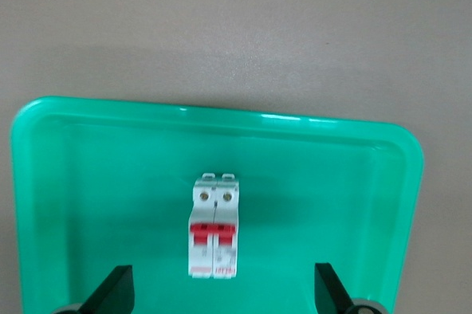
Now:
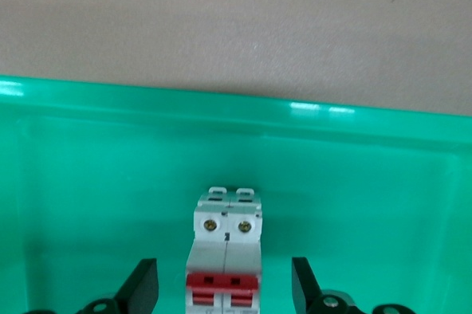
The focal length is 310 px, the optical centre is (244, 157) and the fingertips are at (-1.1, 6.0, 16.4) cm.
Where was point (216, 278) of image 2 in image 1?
[208, 226]
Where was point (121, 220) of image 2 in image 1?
[138, 198]
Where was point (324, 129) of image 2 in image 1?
[284, 132]
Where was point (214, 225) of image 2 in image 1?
[207, 196]
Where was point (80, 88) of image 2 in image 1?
[109, 104]
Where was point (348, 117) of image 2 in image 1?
[300, 123]
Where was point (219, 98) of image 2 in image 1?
[209, 111]
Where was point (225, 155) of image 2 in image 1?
[214, 150]
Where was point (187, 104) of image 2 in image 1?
[188, 115]
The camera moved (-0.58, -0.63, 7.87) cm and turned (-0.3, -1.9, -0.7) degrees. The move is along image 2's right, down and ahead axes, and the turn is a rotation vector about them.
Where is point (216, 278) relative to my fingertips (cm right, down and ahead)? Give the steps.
In image 1: (208, 226)
Lens distortion: small
With the camera's turn undone = (208, 226) rotated by (0.3, 1.9, 0.7) degrees = (218, 224)
Disparity in y = 224 − 278 = -54 px
Pixels from centre = 224 − 157 = 67 px
Depth = (focal length × move down − pixels from centre × move ahead) ÷ disparity = (310 × (-0.63) − 67 × 7.87) ÷ (-54) = (-195.3 − 527.29) ÷ (-54) = -722.59 ÷ (-54) = 13.4 cm
Right of the camera = (x − centre x) × depth ÷ focal length = (216 − 244) × 13.4 ÷ 310 = -1.2 cm
Down from the camera = (y − centre y) × depth ÷ focal length = (278 − 157) × 13.4 ÷ 310 = 5.2 cm
Offset = (right, down, depth) − fingertips = (-1.2, 5.2, 13.4) − (-1.1, 6.0, 16.4) = (-0.1, -0.8, -3.0) cm
Between the fingers? maybe
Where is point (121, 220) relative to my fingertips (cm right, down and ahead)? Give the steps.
In image 1: (138, 198)
Lens distortion: small
With the camera's turn undone = (138, 198) rotated by (0.3, 1.9, 0.7) degrees = (149, 195)
Disparity in x = 149 − 121 = 28 px
Pixels from centre = 149 − 244 = -95 px
Depth = (focal length × move right − pixels from centre × move ahead) ÷ disparity = (310 × (-0.58) − (-95) × 7.87) ÷ 28 = (-179.8 − (-747.65)) ÷ 28 = 567.85 ÷ 28 = 20.3 cm
Right of the camera = (x − centre x) × depth ÷ focal length = (121 − 244) × 20.3 ÷ 310 = -8.1 cm
Down from the camera = (y − centre y) × depth ÷ focal length = (220 − 157) × 20.3 ÷ 310 = 4.1 cm
Offset = (right, down, depth) − fingertips = (-8.1, 4.1, 20.3) − (-1.1, 6.0, 16.4) = (-7.0, -1.9, 3.9) cm
Between the fingers? no
